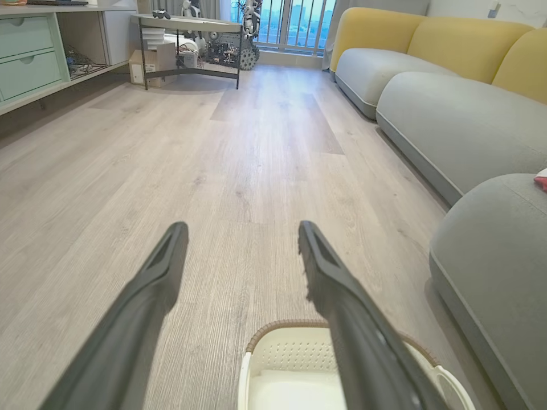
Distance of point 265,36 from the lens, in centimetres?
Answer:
347.3cm.
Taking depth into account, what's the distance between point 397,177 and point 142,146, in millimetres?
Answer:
1167mm.
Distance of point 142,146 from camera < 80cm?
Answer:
No.
